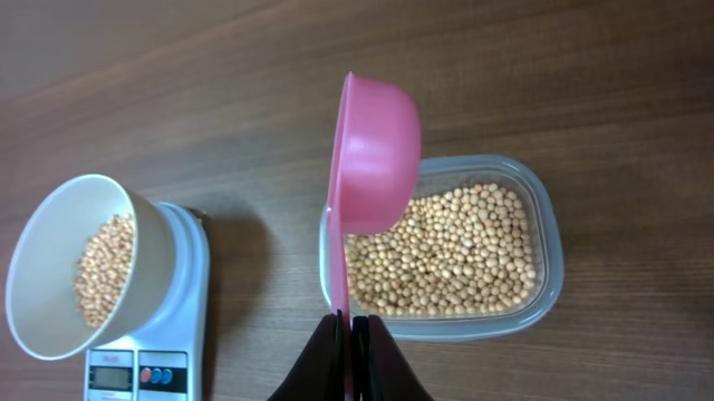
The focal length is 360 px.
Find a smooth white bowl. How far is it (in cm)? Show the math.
Location: (52, 334)
Opposite edges: (36, 357), (135, 194)
Apparent span = sqrt((135 - 36)^2 + (357 - 194)^2) = 191 px
Physical span ≈ 16.3 cm
Distance = focal length * physical span / apparent span = 360 * 16.3 / 191 = 30.7 cm
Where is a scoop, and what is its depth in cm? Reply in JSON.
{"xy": [377, 133], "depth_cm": 12.7}
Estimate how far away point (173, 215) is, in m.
0.383
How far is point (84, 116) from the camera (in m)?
0.562
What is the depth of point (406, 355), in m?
0.297
